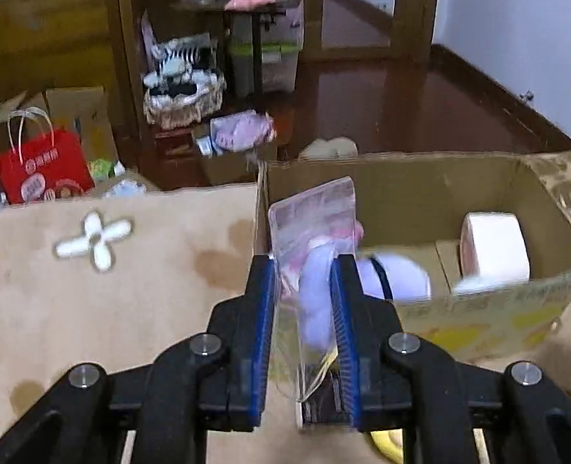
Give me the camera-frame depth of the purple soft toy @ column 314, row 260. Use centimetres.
14cm
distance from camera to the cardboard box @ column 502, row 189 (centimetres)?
35cm
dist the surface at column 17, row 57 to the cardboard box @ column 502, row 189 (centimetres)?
151cm
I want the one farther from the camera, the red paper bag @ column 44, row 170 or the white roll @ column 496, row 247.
the red paper bag
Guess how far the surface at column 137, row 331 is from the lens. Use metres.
0.33m
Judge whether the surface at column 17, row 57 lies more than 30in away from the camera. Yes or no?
yes
